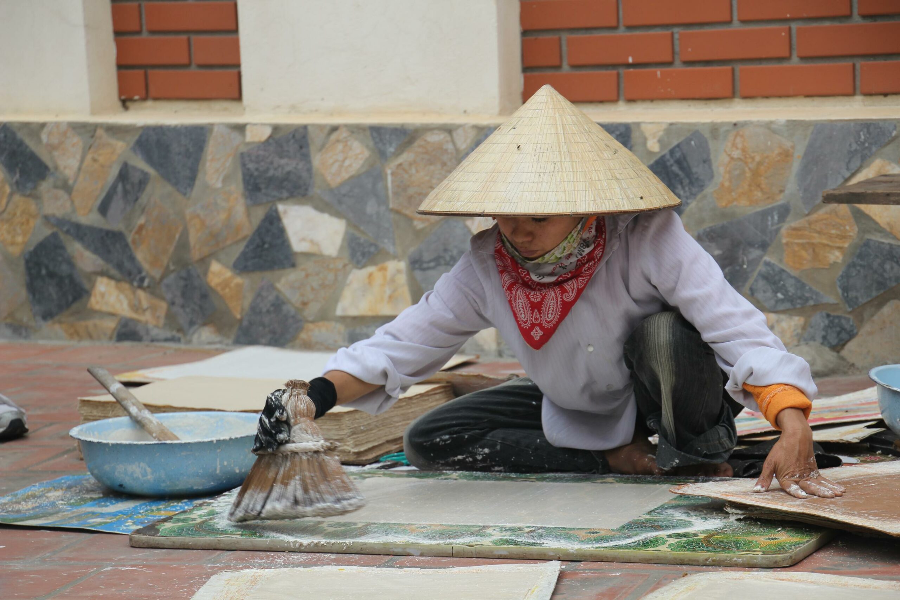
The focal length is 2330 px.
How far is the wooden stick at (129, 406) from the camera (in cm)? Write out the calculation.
Edge pixels: (90, 366), (168, 441)
Real size: about 29.6 cm
Size in pixels = sqrt((168 - 90)^2 + (441 - 366)^2) = 108 px
Distance = focal length * real size / size in pixels = 2330 * 29.6 / 108 = 638.6 cm
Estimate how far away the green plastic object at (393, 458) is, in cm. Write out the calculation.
Edge pixels: (379, 459), (410, 465)
Real size: about 9.5 cm
Size in pixels = sqrt((410 - 379)^2 + (465 - 459)^2) = 32 px
Distance = focal length * real size / size in pixels = 2330 * 9.5 / 32 = 691.7 cm
